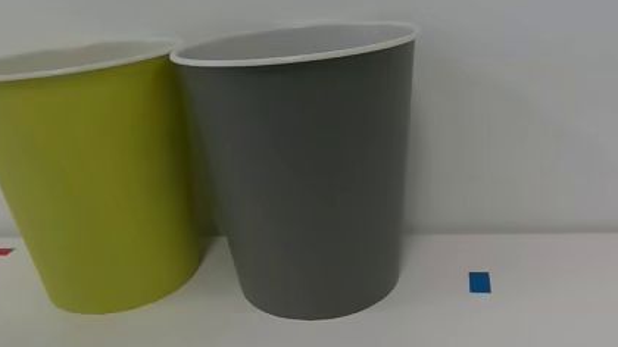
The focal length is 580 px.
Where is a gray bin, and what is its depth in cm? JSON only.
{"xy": [308, 158], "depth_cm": 43.7}
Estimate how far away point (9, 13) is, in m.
0.63
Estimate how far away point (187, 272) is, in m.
0.59
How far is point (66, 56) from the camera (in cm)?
61.4
